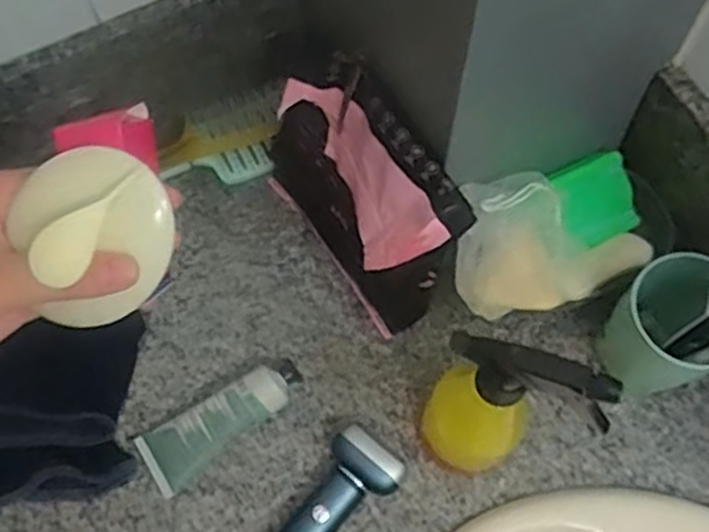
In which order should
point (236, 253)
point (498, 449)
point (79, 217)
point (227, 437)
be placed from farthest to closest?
point (236, 253), point (227, 437), point (498, 449), point (79, 217)

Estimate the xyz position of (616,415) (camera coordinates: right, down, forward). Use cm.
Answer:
(20.7, 11.9, 59.9)

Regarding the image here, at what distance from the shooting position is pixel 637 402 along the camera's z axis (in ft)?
1.96

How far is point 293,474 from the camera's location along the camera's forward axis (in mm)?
583

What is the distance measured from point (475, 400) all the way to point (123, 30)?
0.38 meters

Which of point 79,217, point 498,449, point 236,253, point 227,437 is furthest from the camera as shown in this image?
point 236,253

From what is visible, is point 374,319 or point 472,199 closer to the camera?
point 472,199

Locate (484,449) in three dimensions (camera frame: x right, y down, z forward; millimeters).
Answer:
(91, 128, 528)

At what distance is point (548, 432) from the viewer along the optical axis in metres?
0.60

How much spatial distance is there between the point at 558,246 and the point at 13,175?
0.38 metres

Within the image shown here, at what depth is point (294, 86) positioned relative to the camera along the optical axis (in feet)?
1.85

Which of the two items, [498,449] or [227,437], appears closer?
[498,449]

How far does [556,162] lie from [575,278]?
101mm

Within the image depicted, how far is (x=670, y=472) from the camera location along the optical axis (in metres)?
0.59

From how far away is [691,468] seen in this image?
1.929 feet

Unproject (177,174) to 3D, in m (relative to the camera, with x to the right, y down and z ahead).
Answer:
(-0.156, -0.081, 0.666)

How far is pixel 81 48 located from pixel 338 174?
0.21 m

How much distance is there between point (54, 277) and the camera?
0.981 ft

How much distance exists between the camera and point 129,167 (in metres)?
0.31

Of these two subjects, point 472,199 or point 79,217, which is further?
point 472,199

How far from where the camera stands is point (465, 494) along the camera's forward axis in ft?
1.89

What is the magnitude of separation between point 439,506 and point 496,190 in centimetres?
24.1

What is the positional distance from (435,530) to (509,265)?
20.6 cm
